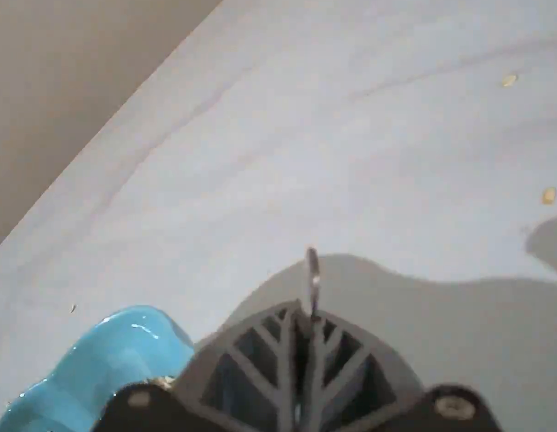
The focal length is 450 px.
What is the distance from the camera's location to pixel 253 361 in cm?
10.5

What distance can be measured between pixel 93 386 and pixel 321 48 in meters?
0.30

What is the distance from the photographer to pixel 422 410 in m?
0.07

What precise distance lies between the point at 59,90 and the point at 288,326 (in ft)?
2.91

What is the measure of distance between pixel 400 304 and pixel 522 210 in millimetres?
57

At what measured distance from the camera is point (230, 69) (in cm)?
50.3

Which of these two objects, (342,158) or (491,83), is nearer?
(491,83)

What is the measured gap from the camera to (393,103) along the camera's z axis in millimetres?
250

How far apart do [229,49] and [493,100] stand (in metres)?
0.42

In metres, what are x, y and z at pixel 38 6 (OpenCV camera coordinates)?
(-0.449, -0.383, 0.776)

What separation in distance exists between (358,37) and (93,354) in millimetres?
283

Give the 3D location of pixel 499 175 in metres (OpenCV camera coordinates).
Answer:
(0.088, -0.015, 0.171)

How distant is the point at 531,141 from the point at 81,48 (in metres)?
0.87

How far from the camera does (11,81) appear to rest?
2.612 ft

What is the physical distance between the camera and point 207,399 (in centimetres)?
8.3

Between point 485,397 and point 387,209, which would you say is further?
point 387,209

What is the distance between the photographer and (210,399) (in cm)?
8.5

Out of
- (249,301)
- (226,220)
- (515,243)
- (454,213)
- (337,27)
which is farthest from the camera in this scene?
(337,27)

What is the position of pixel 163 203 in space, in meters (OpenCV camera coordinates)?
(-0.099, -0.010, 0.382)

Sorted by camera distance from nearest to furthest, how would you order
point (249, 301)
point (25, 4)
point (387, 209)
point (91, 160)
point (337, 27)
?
point (387, 209), point (249, 301), point (337, 27), point (91, 160), point (25, 4)

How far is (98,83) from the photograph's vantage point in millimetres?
868

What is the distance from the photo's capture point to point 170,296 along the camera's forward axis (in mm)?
282

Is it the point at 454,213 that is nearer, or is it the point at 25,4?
the point at 454,213
